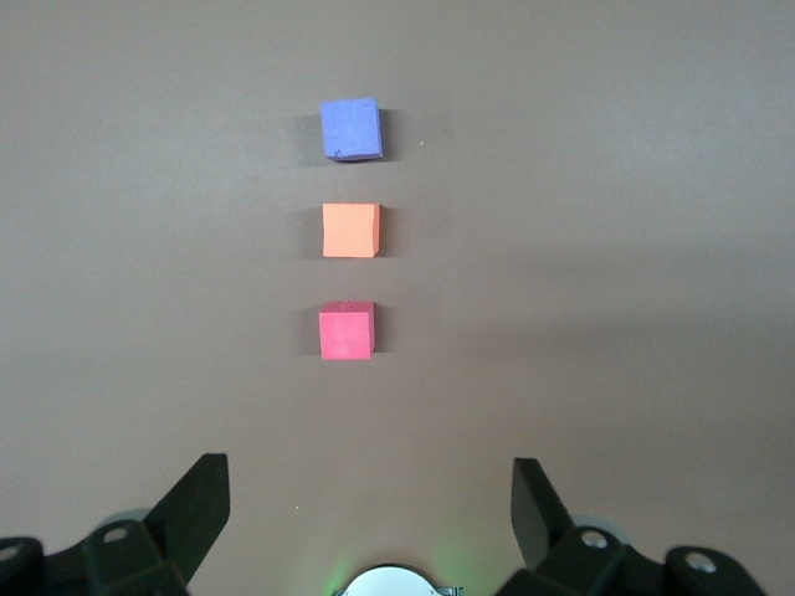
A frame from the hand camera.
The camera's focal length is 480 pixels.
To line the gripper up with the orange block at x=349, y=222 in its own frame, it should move 4.9 centimetres left and 11.9 centimetres up.
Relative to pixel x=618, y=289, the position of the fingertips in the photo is lower.
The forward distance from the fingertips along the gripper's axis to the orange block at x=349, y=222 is 39.2 centimetres.
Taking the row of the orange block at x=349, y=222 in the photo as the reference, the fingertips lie below it.
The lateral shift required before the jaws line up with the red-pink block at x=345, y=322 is 5.6 centimetres left.
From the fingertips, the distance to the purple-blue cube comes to 45.0 centimetres.
